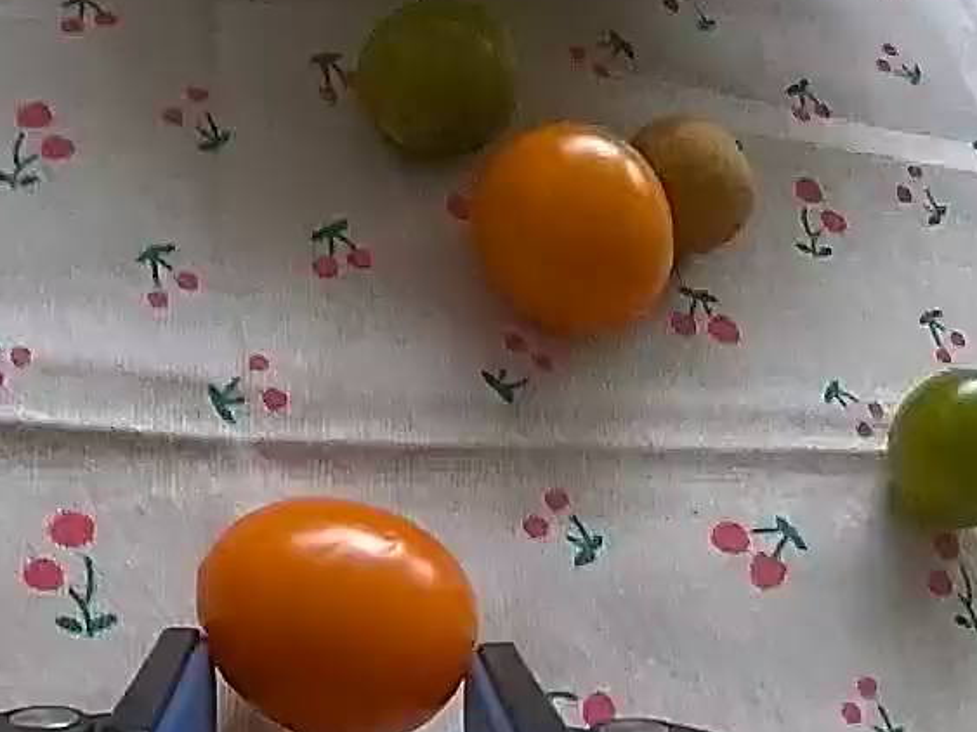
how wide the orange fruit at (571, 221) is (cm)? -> 3.2 cm
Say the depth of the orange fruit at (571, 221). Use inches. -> 7.9 in
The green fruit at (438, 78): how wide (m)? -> 0.028 m
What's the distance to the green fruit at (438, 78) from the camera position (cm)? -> 21.7 cm
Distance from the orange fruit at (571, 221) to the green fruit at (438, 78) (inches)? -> 1.4 in
